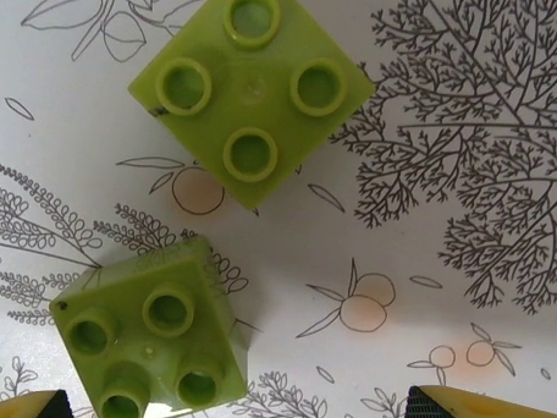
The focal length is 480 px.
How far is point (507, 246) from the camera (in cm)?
10.8
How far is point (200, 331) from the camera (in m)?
0.092
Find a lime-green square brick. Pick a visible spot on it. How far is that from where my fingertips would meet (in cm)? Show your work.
Where the fingertips would meet: pixel (240, 411), depth ≈ 9.3 cm
Lime-green square brick: pixel (251, 86), depth ≈ 8.3 cm
Ahead = object depth − fingertip depth = 8.3 − 9.3 = -1.0 cm
Right of the fingertips ≈ 0.2 cm
Down from the fingertips ≈ -6.0 cm
Straight-line distance = √(ahead² + right² + down²) = √((-1.0)² + 0.2² + (-6.0)²) = 6.1 cm
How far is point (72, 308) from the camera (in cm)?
9.3
